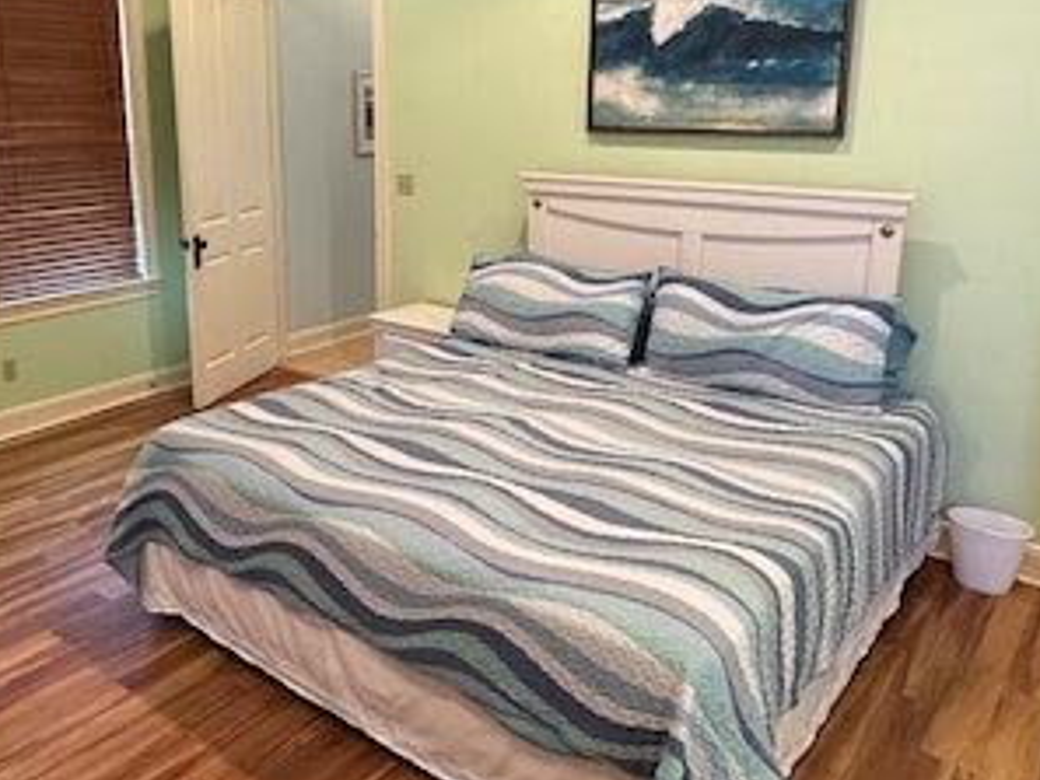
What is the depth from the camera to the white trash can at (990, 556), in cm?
278.2
